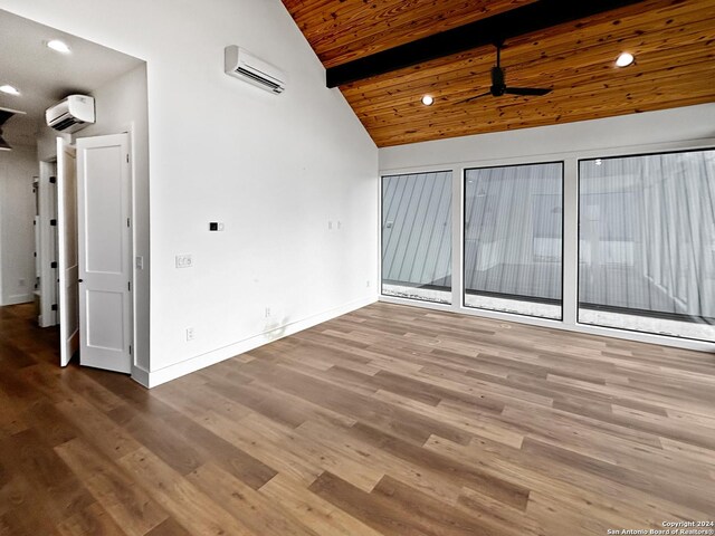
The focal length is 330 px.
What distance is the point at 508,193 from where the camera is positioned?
5.47 metres

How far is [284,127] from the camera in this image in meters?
4.40

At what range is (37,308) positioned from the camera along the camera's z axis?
211 inches

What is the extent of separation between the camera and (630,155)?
14.5 feet

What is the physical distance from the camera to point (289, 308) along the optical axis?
4.65 m

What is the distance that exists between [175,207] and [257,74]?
1.83m

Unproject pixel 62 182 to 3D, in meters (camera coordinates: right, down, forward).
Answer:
(-3.06, -0.88, 3.40)

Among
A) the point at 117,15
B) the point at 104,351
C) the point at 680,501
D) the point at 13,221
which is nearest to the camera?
the point at 680,501

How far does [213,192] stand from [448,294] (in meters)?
4.40

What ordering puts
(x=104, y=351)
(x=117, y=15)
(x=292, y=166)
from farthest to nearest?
(x=292, y=166)
(x=104, y=351)
(x=117, y=15)

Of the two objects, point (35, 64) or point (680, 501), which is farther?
point (35, 64)

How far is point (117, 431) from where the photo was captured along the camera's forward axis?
2.42 meters

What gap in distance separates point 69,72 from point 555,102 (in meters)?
5.61

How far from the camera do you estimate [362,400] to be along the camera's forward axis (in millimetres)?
2904

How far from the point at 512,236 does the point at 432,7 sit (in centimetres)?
346

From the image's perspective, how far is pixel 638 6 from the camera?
123 inches

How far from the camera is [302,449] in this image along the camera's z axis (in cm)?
224

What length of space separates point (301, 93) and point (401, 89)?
155 centimetres

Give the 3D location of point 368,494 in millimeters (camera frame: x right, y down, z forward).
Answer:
(60, 1276, 1852)

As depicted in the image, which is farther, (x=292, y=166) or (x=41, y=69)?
(x=292, y=166)

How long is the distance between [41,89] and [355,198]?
4.24 m

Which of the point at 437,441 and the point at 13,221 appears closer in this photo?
the point at 437,441

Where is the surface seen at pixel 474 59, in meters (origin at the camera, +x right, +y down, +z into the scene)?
(1.49, -2.65, 4.18)
